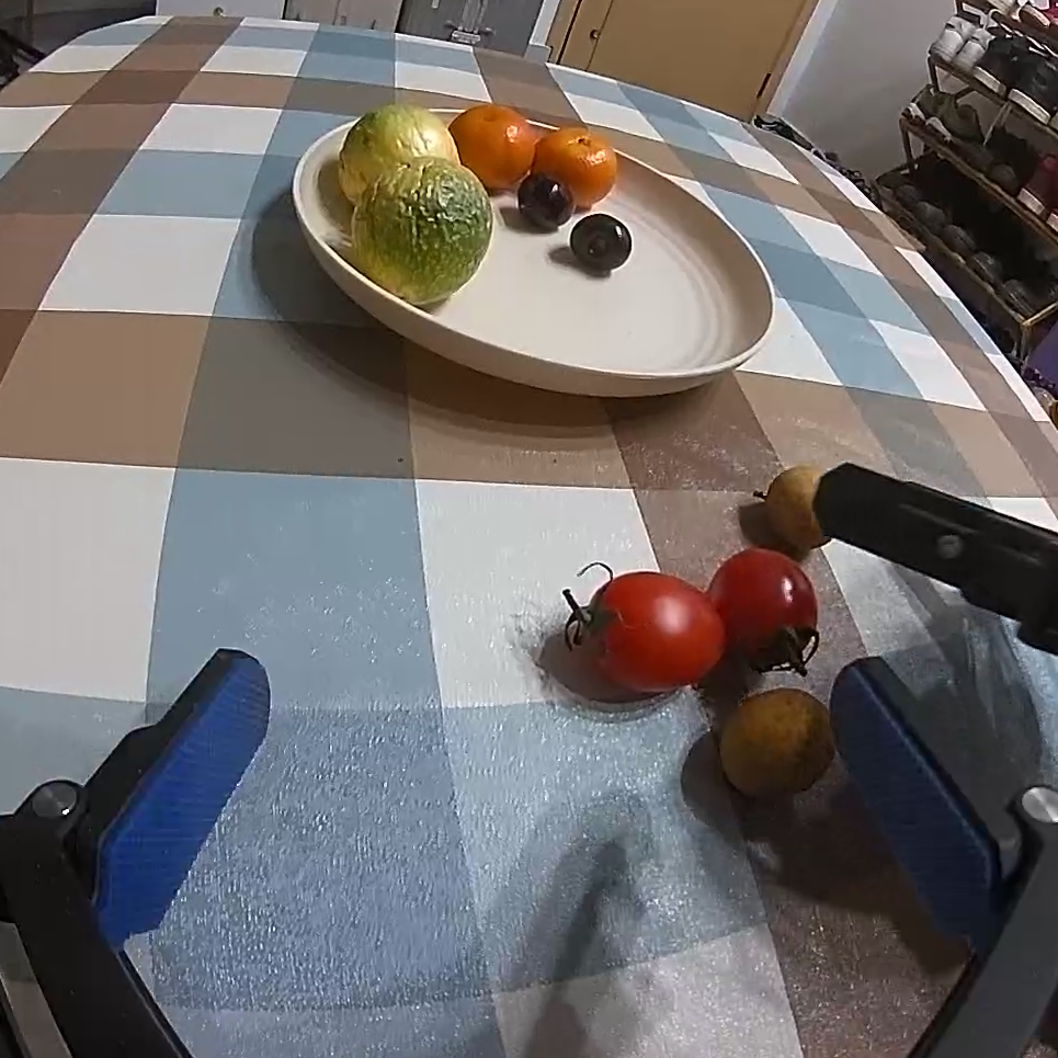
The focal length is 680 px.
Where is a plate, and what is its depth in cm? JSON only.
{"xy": [677, 345], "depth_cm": 31.8}
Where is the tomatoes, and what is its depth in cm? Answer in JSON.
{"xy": [660, 630], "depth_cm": 17.9}
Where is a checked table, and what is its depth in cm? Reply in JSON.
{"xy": [19, 389], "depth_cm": 19.1}
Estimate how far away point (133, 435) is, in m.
0.20
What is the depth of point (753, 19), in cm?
269.3
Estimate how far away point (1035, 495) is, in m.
0.37
